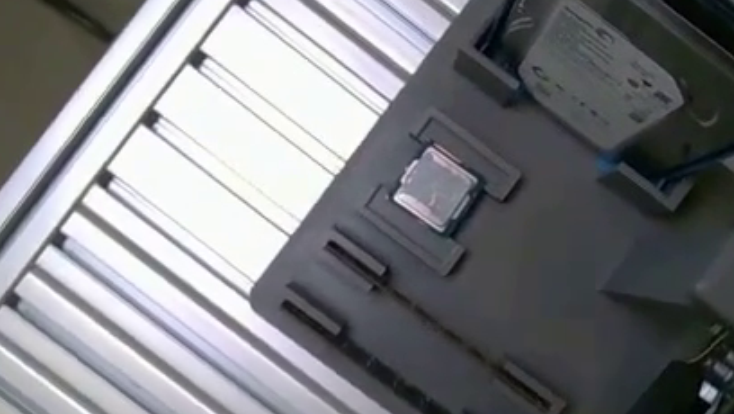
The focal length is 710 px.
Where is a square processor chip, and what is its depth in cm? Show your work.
Position in the image: (436, 189)
Endpoints: (407, 168), (467, 210)
Span in the image = √((467 − 407)² + (210 − 168)²) = 73 px
True span ≈ 3.6 cm
Distance from the camera = focal length × true span / span in the image = 710 × 3.6 / 73 = 35.0 cm
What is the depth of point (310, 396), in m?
0.369
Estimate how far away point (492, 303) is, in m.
0.363
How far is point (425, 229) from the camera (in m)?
0.355
